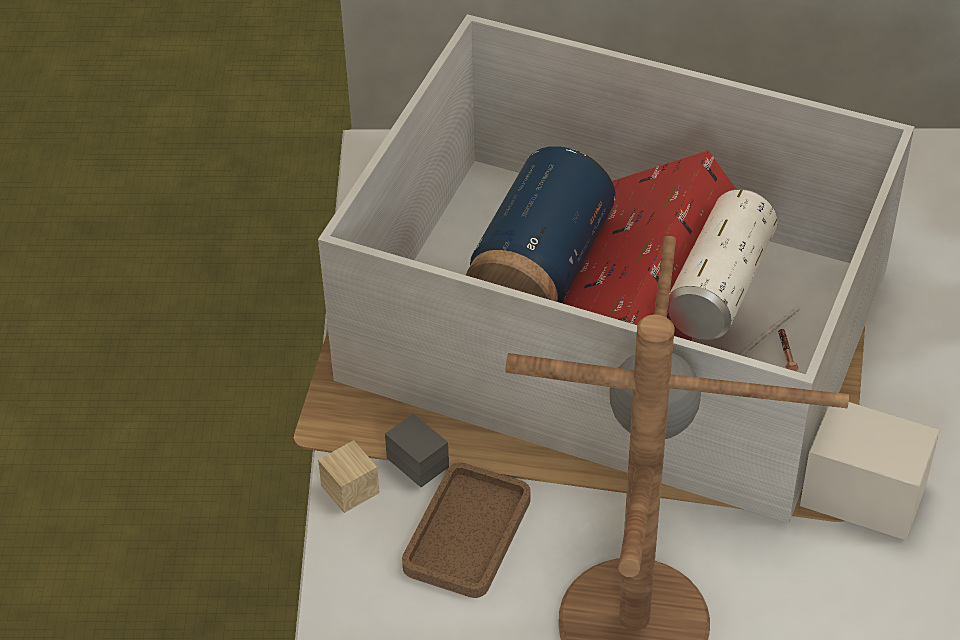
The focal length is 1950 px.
In this image, the depth of the bolt at 787,351 is roughly 1.6m.
The distance between the camera and the block at 348,476 comes out to 1.5m.
The surface at 215,78 is farther from the camera than the tray at 466,530 by 1.8m.
Comparing the surface at 73,201 with the can at 722,264, the nearer to the camera is the can at 722,264.
